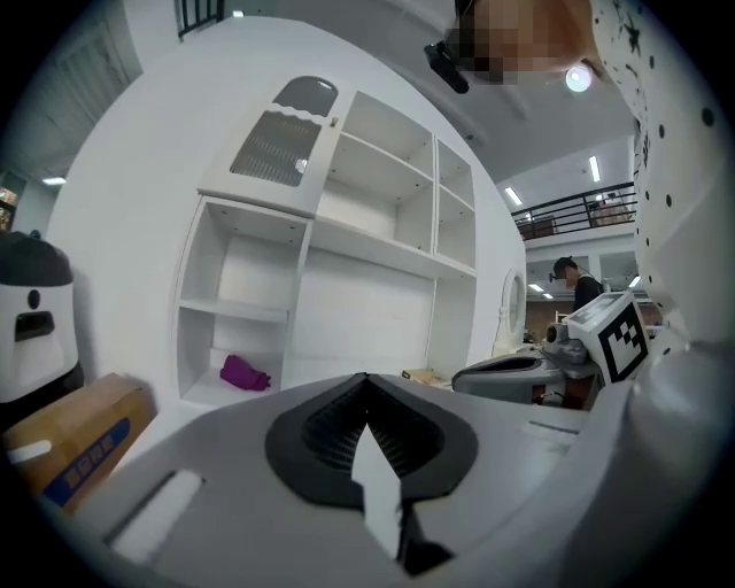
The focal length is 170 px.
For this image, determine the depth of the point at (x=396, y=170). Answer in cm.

Depth: 56.4 cm.

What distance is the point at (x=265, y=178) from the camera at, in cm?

The point at (x=265, y=178) sits about 33.0 cm away.

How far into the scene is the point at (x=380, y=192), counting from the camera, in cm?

Around 71.0 cm.

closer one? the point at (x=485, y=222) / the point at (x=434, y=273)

The point at (x=434, y=273).

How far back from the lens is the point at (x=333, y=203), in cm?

Depth: 65.8 cm.

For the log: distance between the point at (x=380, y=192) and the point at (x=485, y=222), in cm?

They're about 102.7 cm apart.

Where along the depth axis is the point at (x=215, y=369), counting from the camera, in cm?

It's about 43.4 cm away.

